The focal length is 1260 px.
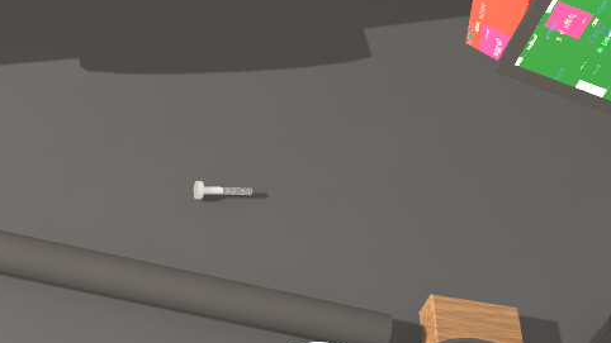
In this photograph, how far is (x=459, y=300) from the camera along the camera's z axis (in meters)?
0.796

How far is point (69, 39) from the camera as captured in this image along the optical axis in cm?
87.8

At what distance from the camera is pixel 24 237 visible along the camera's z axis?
0.729 metres

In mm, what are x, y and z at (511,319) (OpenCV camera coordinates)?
(131, 95, 799)

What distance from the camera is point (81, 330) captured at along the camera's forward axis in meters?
0.727

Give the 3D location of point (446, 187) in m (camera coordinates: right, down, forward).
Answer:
(0.100, 0.012, 0.892)

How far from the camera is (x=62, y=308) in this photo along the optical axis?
73.4cm

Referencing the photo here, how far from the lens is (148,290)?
2.412 feet

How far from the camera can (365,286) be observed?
81.1 cm

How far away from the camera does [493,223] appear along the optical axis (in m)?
0.883

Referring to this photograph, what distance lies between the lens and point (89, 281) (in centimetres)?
72.9
